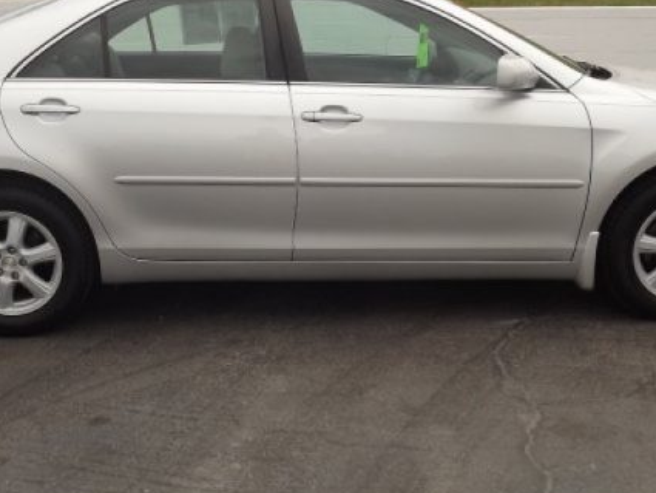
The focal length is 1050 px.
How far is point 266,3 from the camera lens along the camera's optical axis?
15.3ft

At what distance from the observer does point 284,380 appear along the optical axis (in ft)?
13.9

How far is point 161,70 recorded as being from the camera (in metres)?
4.62

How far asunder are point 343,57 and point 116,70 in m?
1.01

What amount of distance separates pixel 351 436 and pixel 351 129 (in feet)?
4.60

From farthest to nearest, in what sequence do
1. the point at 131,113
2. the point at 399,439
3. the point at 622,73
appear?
1. the point at 622,73
2. the point at 131,113
3. the point at 399,439

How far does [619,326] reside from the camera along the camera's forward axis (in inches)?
191

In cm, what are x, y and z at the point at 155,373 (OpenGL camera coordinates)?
(-71, -52, -430)

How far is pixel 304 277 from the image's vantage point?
473cm

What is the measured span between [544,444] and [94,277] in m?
2.10

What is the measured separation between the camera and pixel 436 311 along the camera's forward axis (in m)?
5.06

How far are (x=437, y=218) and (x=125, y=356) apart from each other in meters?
1.48

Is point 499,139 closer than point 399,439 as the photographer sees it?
No

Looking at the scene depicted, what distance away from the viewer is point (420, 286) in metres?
5.43

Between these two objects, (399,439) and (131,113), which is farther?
(131,113)

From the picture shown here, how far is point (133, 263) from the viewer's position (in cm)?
463

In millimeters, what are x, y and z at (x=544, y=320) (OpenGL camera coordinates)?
(996, -341, -4931)

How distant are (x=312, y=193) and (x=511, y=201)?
0.87 m

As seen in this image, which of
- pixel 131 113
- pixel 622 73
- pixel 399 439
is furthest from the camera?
pixel 622 73

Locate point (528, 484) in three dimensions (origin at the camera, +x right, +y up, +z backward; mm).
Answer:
(641, -761, -3436)

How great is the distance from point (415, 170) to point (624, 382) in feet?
3.97

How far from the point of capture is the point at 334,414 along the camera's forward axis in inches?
155

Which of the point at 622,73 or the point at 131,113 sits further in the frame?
the point at 622,73
